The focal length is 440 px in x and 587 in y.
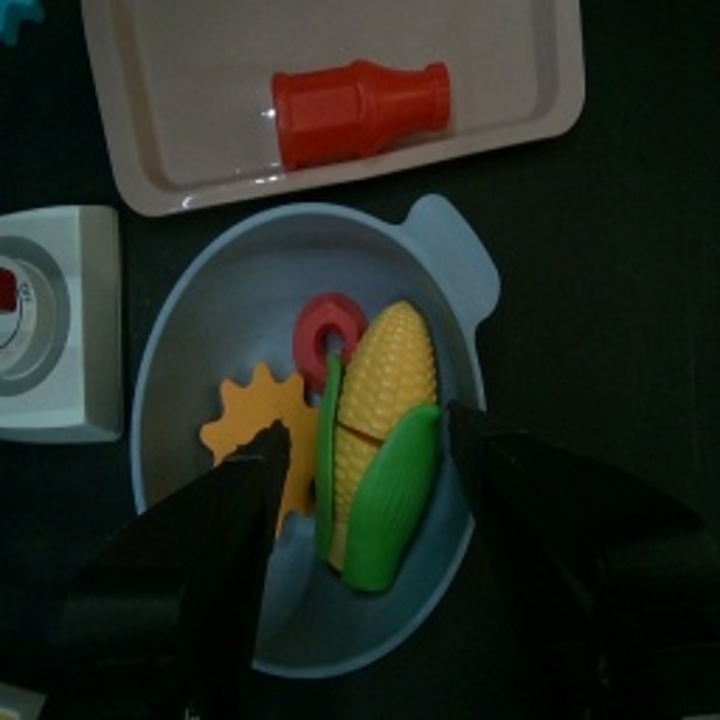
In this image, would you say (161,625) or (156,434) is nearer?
(161,625)

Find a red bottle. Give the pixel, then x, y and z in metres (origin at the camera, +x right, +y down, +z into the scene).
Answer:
(367, 108), at (0.002, -0.084, 0.193)

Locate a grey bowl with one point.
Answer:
(296,608)

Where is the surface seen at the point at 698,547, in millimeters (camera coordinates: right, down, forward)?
(56, 23, 73)

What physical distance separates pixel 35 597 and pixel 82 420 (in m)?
0.077

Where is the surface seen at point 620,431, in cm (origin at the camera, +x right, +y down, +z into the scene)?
(12.9, 2.6, 21.9)

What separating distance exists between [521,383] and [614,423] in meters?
0.050

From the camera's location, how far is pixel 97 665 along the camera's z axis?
6.8 cm

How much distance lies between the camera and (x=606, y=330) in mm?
220

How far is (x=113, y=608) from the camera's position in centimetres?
6.9

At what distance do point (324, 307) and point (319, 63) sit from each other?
0.321 ft

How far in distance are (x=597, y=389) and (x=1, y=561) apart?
0.949 feet

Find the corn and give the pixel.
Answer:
(386, 440)

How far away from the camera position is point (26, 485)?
0.662ft

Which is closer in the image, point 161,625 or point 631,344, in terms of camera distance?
point 161,625

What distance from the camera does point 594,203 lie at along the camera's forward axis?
222 mm

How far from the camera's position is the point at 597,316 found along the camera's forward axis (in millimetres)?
220

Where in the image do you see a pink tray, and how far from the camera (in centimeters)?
[170,156], 20.9 centimeters

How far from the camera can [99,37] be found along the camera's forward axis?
0.657 feet

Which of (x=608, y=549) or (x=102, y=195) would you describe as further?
(x=102, y=195)

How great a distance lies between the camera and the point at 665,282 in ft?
0.730
